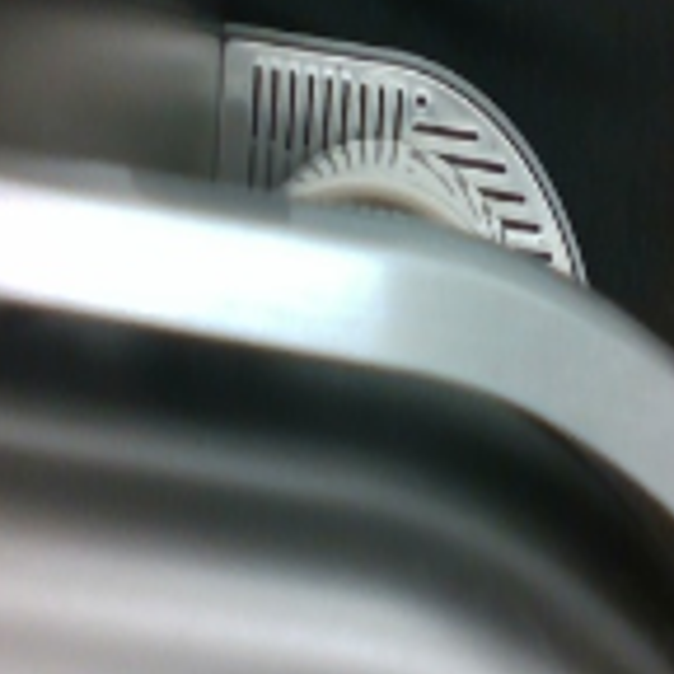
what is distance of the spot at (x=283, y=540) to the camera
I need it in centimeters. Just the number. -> 9.2
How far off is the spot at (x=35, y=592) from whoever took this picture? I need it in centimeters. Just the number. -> 8.9
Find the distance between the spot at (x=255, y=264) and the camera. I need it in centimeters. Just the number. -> 9.9
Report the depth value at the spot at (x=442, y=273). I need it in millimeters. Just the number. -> 98
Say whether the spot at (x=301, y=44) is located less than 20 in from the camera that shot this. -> Yep
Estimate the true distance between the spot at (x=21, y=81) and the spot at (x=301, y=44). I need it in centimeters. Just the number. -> 19.1
